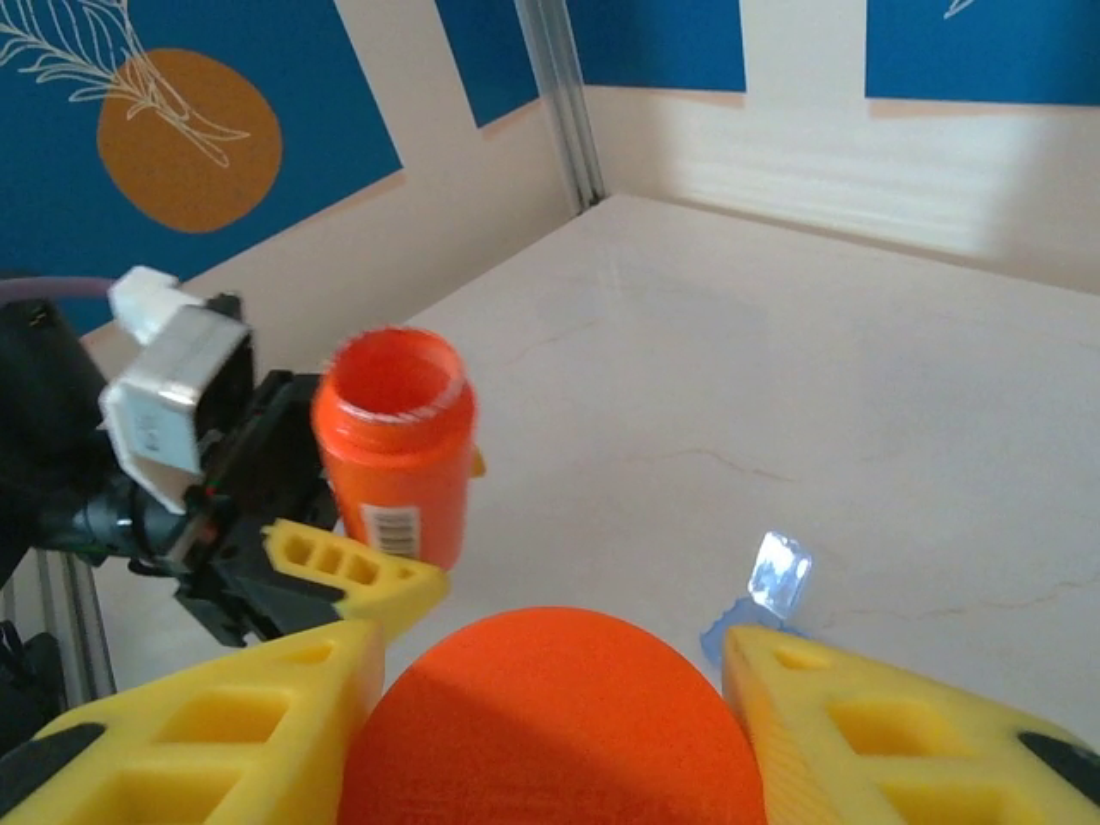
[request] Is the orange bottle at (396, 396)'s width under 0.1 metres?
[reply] yep
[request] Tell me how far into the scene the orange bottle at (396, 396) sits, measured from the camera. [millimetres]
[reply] roughly 219 millimetres
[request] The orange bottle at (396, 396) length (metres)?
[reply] roughly 0.078 metres
